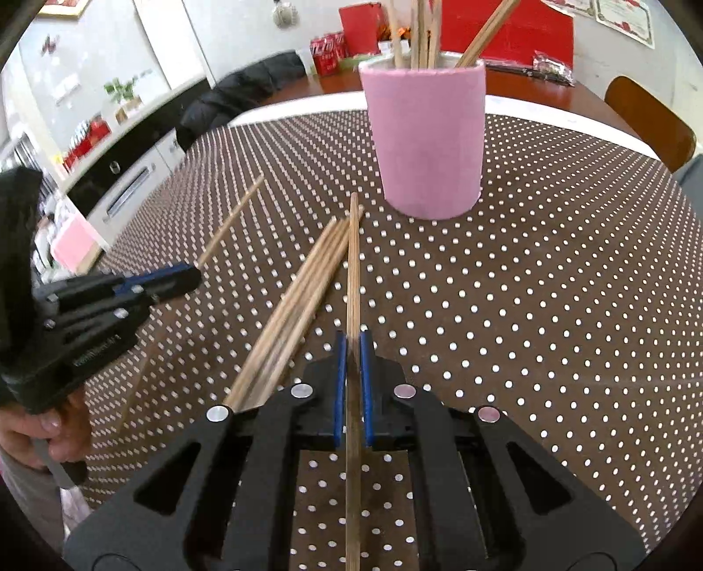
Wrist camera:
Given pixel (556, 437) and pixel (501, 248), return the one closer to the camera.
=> pixel (556, 437)
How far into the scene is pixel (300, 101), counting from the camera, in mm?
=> 441
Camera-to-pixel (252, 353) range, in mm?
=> 153
